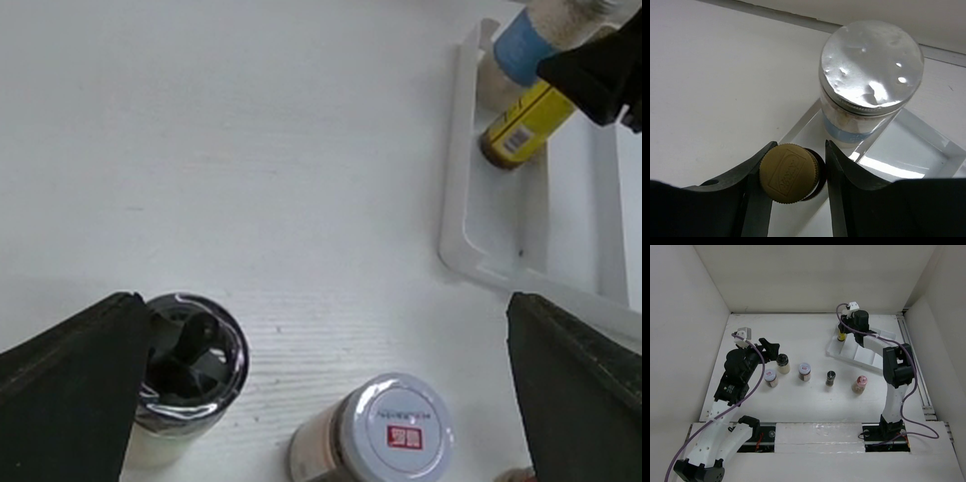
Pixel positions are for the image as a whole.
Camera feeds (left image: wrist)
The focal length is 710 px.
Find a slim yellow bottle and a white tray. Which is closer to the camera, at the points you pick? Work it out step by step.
Slim yellow bottle: at (525, 126), depth ~ 57.6 cm
White tray: at (639, 236), depth ~ 66.4 cm
Depths: 57.6 < 66.4
Answer: slim yellow bottle
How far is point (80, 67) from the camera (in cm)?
49.2
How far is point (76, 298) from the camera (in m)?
0.419
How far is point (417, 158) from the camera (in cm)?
59.1
